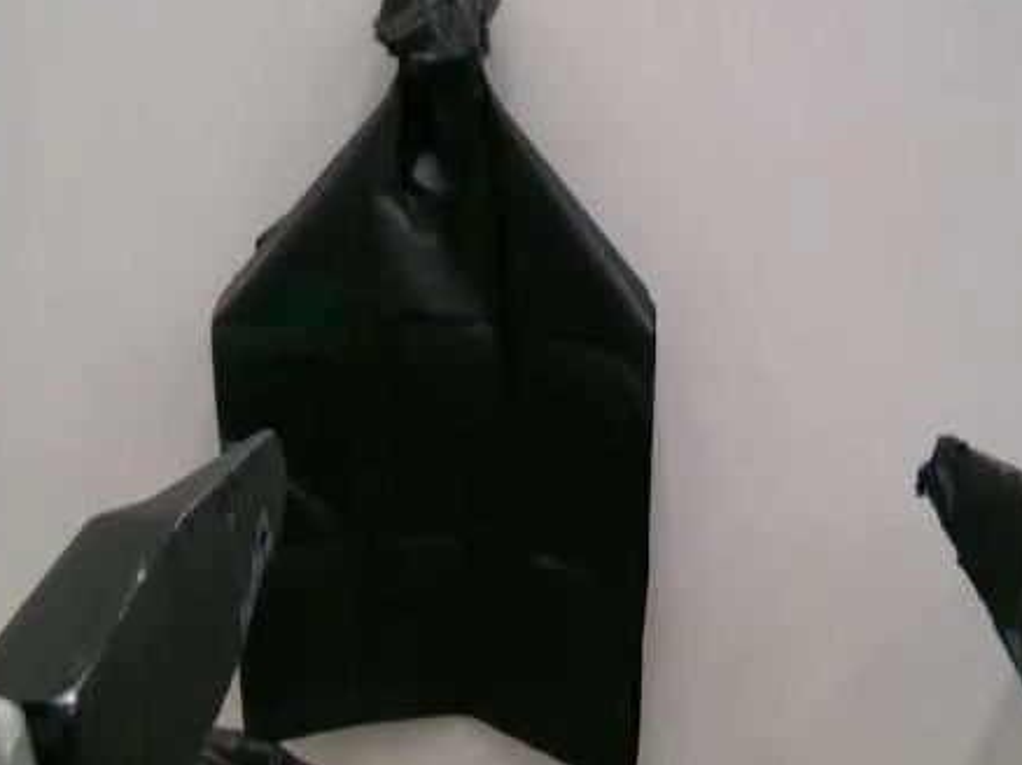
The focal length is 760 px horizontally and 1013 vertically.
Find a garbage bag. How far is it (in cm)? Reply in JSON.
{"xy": [439, 332], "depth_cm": 50.3}
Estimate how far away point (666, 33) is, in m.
0.475
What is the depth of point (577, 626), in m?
0.521
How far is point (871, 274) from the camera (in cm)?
48.9
